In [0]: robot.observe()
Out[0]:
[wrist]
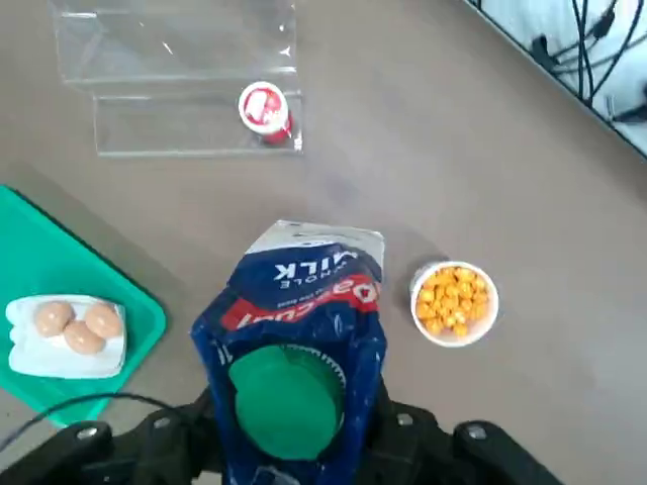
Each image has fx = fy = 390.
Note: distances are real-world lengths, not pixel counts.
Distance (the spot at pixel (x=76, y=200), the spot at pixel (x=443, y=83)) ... 56 centimetres
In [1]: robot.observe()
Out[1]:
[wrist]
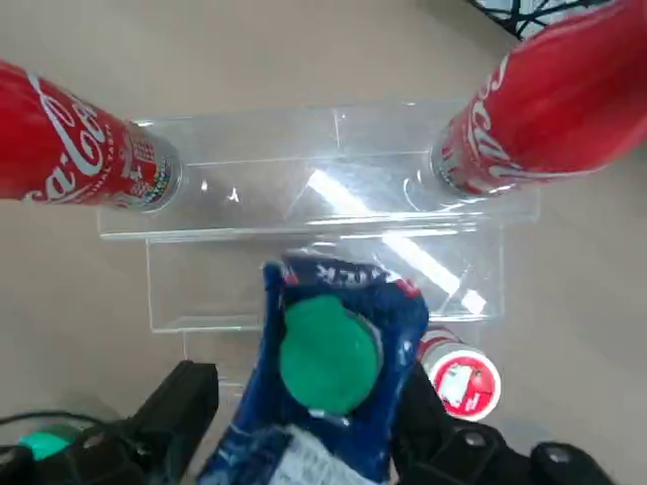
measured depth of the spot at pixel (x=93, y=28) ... 41 centimetres
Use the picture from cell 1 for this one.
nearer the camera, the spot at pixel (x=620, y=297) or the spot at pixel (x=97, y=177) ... the spot at pixel (x=97, y=177)
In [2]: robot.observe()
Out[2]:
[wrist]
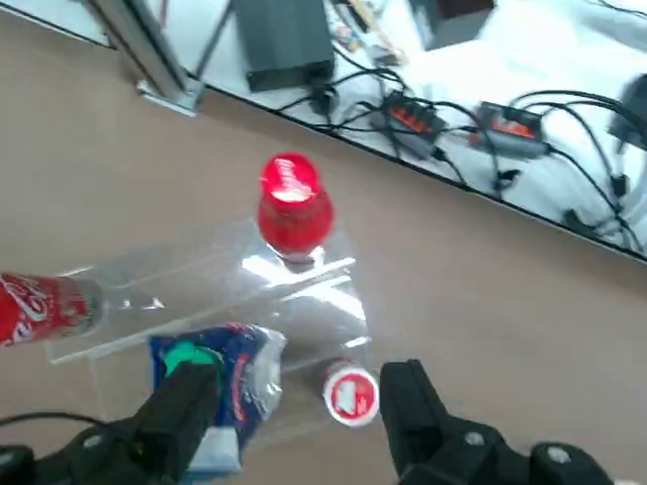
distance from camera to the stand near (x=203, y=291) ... 36 centimetres
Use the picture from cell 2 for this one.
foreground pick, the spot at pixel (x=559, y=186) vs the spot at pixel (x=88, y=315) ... the spot at pixel (x=88, y=315)
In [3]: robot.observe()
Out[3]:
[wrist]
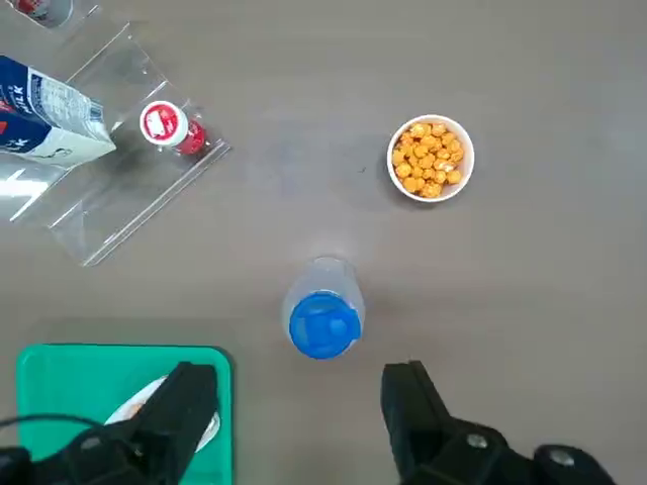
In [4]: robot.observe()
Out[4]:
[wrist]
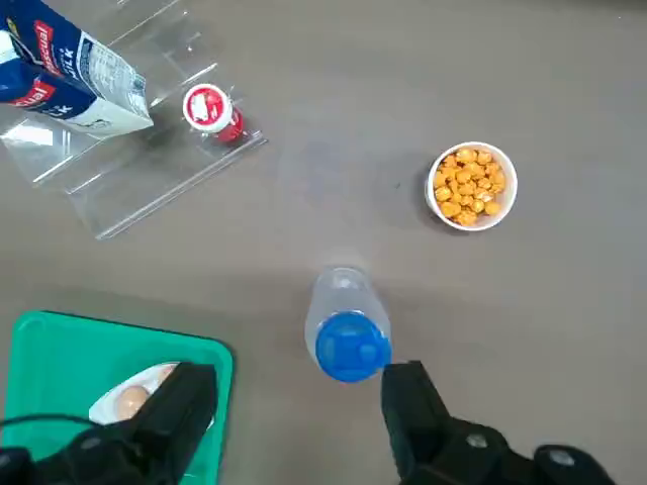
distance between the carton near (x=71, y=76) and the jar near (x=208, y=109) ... 14 centimetres
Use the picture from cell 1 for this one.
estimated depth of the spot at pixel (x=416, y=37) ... 39 centimetres
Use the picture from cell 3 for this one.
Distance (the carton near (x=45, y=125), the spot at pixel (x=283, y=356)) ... 43 centimetres
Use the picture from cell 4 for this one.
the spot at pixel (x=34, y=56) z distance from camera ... 31 centimetres
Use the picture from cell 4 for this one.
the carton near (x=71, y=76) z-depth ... 36 centimetres
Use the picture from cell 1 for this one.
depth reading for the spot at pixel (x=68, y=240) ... 42 centimetres
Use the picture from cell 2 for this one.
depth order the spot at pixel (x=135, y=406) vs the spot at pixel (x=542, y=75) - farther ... the spot at pixel (x=542, y=75)
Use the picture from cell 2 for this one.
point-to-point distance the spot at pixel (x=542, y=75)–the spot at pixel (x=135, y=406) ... 72 centimetres
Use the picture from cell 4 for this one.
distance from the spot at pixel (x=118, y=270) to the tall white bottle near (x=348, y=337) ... 42 centimetres
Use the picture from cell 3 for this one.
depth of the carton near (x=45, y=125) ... 39 centimetres
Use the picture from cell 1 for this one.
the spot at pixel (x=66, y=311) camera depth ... 42 centimetres
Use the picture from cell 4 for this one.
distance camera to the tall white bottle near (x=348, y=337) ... 35 centimetres
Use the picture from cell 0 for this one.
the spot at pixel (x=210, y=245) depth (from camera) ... 59 centimetres
